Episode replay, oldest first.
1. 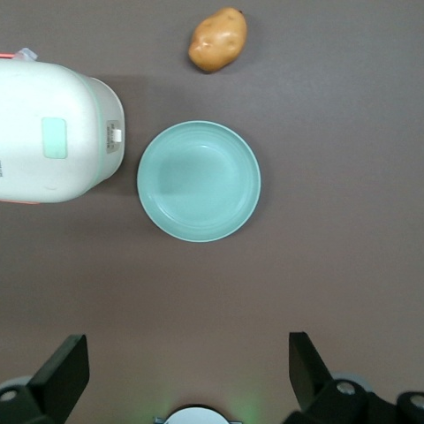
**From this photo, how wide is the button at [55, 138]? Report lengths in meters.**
About 0.026 m

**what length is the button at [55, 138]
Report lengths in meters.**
About 0.044 m

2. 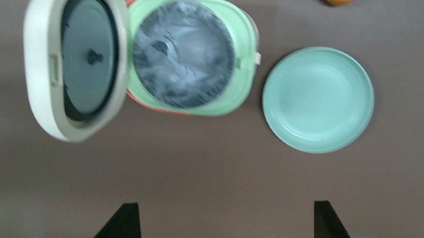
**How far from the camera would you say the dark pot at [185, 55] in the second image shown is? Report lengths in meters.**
About 0.380 m

